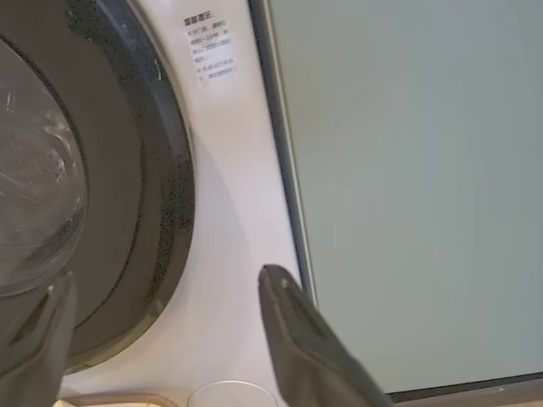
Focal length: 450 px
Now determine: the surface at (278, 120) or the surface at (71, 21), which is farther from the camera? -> The surface at (278, 120)
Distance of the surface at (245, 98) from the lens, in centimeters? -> 34.0 centimetres
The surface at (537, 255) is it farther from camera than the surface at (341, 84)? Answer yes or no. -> Yes
